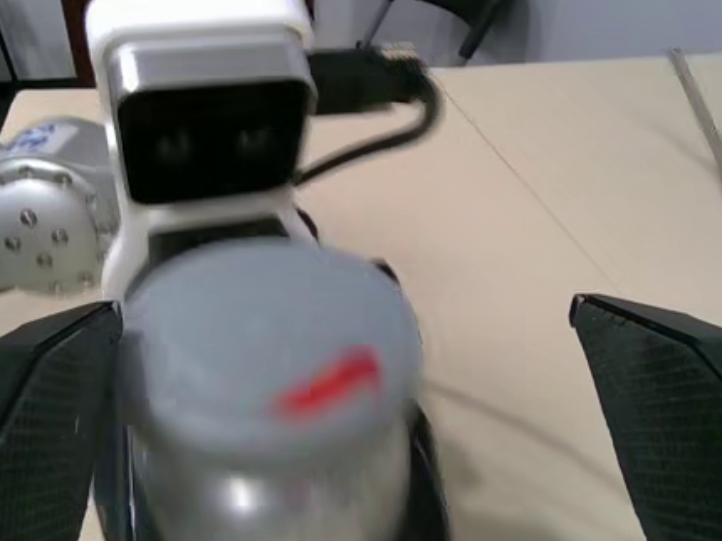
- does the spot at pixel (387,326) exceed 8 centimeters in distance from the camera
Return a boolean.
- True
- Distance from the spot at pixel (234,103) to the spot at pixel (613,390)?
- 8.7 centimeters
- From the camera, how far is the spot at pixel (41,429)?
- 6.9 centimeters
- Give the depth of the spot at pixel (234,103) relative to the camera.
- 13.2 centimeters
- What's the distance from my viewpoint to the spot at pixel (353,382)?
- 9.0 centimeters
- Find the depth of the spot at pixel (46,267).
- 22.6 centimeters
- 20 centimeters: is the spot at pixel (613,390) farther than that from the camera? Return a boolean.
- False
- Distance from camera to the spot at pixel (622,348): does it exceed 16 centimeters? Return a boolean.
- False
